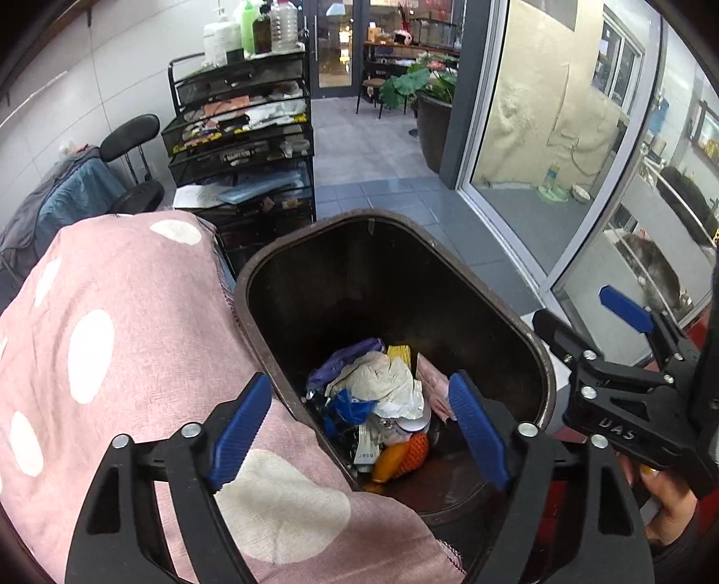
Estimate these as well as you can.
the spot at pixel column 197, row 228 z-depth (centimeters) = 30.4
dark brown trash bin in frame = YES.
